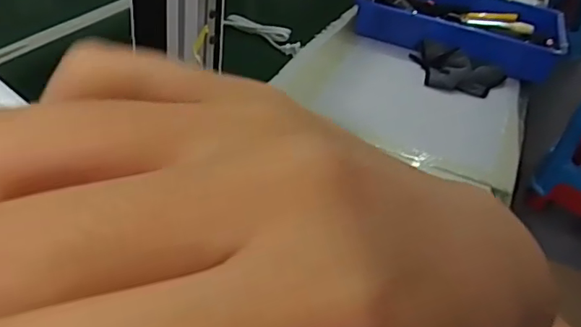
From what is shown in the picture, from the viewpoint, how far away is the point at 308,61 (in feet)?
3.274

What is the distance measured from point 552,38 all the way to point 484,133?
15.53 inches

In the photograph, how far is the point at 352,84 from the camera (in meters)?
1.067

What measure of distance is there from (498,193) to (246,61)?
587 mm

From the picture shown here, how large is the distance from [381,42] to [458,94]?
0.212 m

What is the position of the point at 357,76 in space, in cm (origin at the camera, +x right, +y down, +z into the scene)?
(13.2, -17.2, 107.2)

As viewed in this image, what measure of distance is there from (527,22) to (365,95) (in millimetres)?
481

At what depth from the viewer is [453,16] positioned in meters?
1.346

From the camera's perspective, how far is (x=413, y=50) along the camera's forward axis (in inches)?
44.73

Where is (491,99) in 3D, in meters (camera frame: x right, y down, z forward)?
(0.385, -0.122, 1.042)

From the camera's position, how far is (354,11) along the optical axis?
1220 millimetres

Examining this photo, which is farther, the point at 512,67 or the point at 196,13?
the point at 512,67

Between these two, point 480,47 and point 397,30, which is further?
point 397,30

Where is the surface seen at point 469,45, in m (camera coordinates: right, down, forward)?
(0.340, -0.223, 1.034)

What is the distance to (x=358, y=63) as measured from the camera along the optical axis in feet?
3.566

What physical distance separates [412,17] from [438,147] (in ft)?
1.064

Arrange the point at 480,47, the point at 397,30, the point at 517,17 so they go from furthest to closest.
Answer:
the point at 517,17, the point at 397,30, the point at 480,47

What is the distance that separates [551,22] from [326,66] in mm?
551

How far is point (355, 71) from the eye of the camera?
1.076 m

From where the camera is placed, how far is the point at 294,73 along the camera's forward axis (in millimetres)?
966

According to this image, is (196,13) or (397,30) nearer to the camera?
(196,13)

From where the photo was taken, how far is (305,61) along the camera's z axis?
3.271ft

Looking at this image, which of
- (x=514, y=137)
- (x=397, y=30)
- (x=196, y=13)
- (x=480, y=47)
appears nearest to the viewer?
(x=196, y=13)
